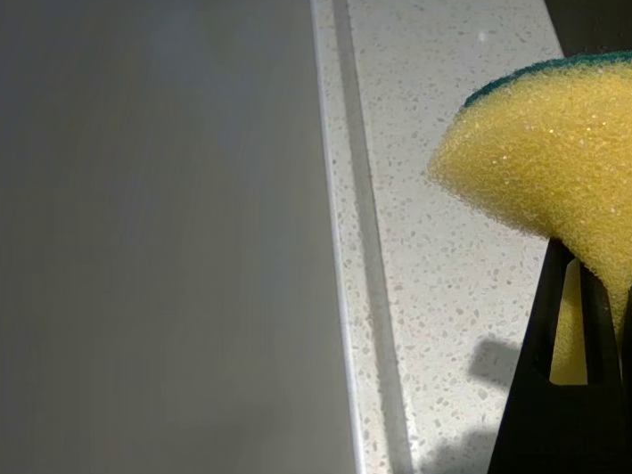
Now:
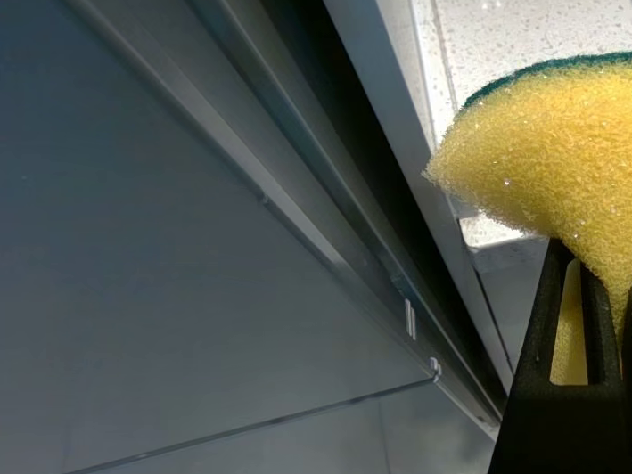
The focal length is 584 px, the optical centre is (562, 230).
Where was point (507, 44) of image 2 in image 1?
[469, 309]
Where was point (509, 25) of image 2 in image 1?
[472, 277]
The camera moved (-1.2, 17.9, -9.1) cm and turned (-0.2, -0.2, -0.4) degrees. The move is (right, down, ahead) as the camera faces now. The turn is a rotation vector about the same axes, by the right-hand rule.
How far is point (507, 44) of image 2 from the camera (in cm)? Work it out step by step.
Match in image 1: (469, 309)
Lens distortion: small
With the camera's turn undone = (469, 309) rotated by (0.2, 0.2, 0.4) degrees = (471, 306)
Disparity in y = 306 - 44 = 262 px
Pixels from centre = 306 - 230 = 76 px
Depth = (focal length * move down - pixels from centre * move ahead) / disparity = (584 * 17.9 - 76 * (-9.1)) / 262 = (10453.6 - (-691.6)) / 262 = 11145.2 / 262 = 42.5 cm
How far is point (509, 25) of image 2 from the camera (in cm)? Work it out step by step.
Match in image 1: (472, 277)
Lens distortion: small
With the camera's turn undone = (472, 277) rotated by (0.2, 0.2, 0.4) degrees = (474, 274)
Disparity in y = 274 - 25 = 249 px
Pixels from centre = 274 - 230 = 44 px
Depth = (focal length * move down - pixels from centre * move ahead) / disparity = (584 * 17.9 - 44 * (-9.1)) / 249 = (10453.6 - (-400.4)) / 249 = 10854 / 249 = 43.6 cm
